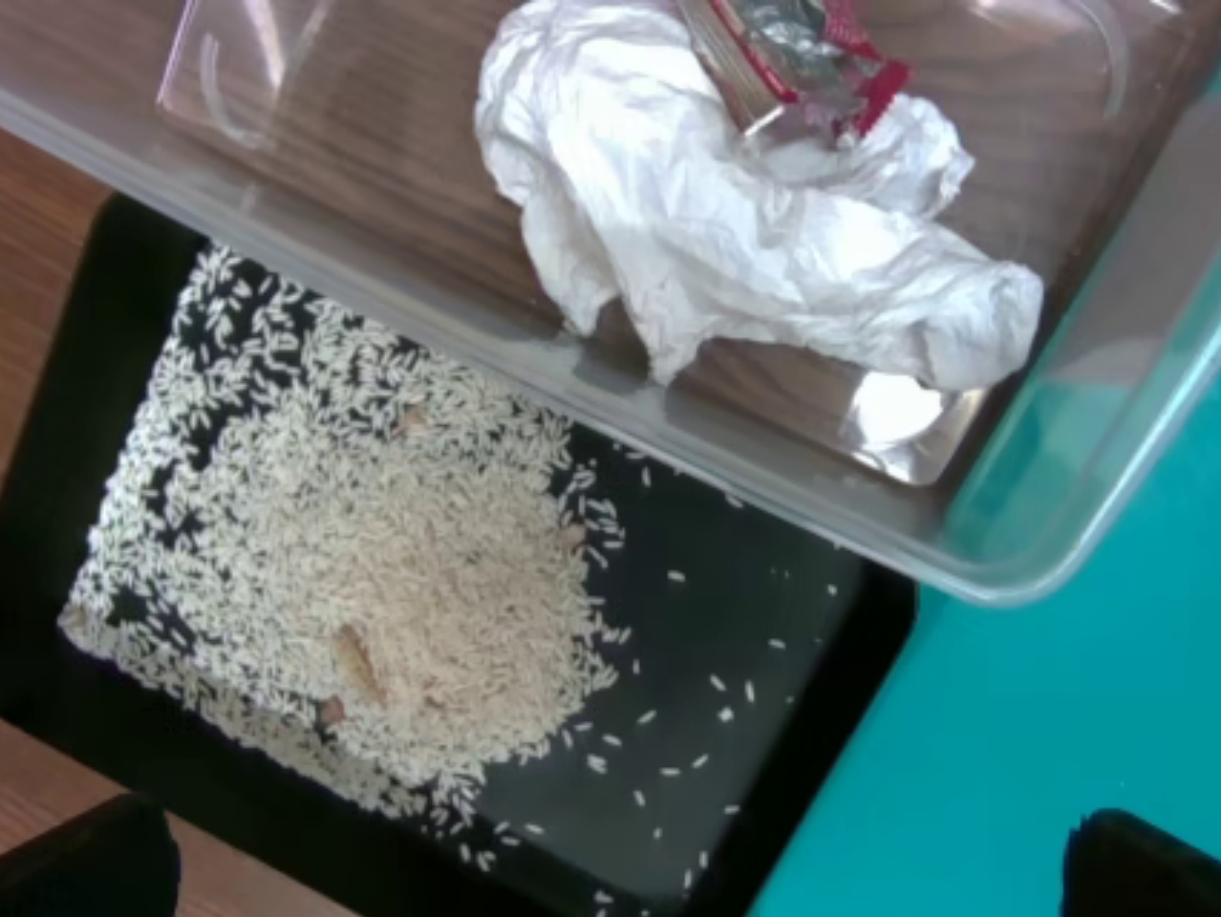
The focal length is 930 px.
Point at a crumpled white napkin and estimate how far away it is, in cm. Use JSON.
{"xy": [709, 213], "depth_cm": 24.1}
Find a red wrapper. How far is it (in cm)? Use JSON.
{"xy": [812, 50], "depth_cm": 23.4}
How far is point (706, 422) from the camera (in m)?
0.257
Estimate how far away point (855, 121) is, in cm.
25.8
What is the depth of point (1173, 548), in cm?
28.6
